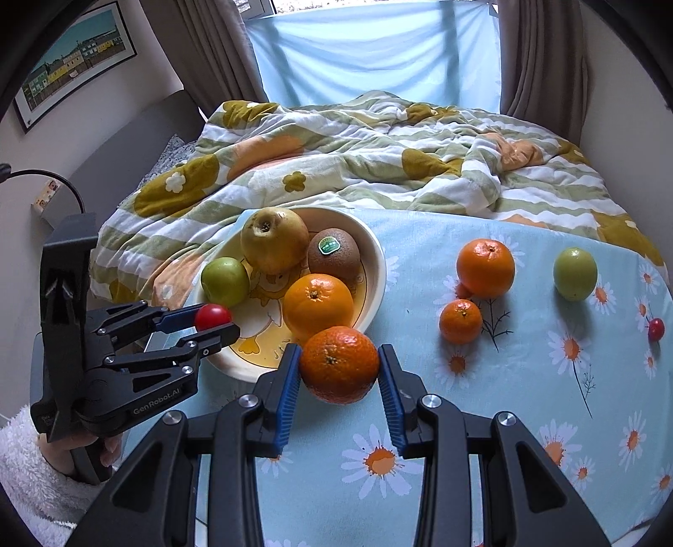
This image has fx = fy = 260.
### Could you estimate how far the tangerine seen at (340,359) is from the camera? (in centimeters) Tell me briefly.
Around 10.2 cm.

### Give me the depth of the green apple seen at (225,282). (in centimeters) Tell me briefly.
Maybe 23.3 cm.

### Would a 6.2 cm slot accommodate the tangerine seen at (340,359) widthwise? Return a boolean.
True

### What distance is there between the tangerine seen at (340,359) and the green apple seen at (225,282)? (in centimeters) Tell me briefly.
Around 17.4 cm.

